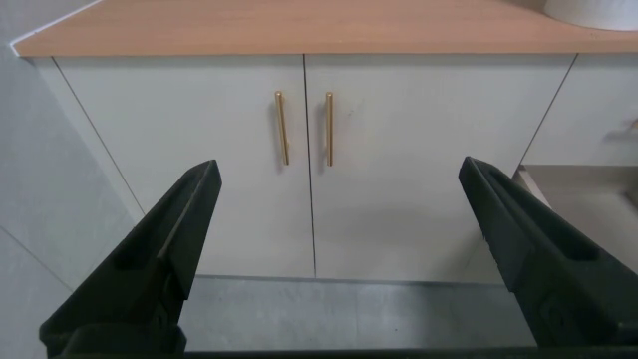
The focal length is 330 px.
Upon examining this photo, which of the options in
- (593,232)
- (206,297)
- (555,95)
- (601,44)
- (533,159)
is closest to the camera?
(601,44)

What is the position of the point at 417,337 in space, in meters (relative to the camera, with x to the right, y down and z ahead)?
(0.286, 0.438, 0.918)

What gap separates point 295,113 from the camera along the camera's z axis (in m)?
0.568

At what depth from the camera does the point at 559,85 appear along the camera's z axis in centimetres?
51.2

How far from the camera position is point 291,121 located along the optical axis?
57.9 cm

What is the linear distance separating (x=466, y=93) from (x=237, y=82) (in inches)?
14.99

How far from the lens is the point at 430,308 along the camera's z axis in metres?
0.977

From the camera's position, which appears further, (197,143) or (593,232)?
(593,232)

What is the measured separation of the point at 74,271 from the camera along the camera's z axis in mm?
624

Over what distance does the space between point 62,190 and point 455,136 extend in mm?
744

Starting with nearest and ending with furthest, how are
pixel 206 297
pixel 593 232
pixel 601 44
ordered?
pixel 601 44 < pixel 593 232 < pixel 206 297

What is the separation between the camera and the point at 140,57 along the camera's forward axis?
507 mm

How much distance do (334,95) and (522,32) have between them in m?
0.313

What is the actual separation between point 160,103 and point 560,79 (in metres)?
0.675

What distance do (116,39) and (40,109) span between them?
19.1 centimetres

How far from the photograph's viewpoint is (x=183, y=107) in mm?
567

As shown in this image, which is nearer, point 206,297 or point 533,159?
point 533,159

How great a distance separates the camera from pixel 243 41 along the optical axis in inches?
19.15

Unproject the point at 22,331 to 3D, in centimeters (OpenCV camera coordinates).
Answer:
(-49.6, 24.3, 52.2)

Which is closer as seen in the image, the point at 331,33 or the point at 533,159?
the point at 331,33

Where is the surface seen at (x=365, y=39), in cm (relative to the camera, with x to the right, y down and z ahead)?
(7.2, -22.7, 48.9)

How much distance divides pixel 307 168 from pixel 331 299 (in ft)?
1.746

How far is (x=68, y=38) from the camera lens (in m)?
0.512
